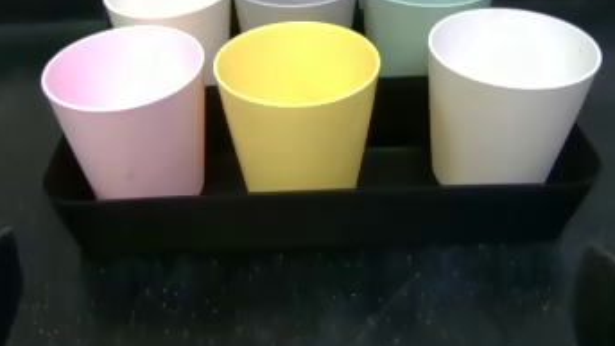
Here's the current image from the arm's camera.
Query: Horizontally, relative to the yellow cup @ column 296, row 69, is the pink cup @ column 124, row 90 left or right in the picture?
Result: left
Query: The pink cup @ column 124, row 90 stays where it is. Does the black tray @ column 398, row 210 need to be moved left or right to reach it?
Result: left
Query: Vertical direction only, in the image: which way is the black tray @ column 398, row 210 from the yellow cup @ column 296, row 69, up or down?
Result: down
Query: Is the yellow cup @ column 296, row 69 too wide for the robot's fingers, which open to 4.1 cm? (Y/N)
Result: Y
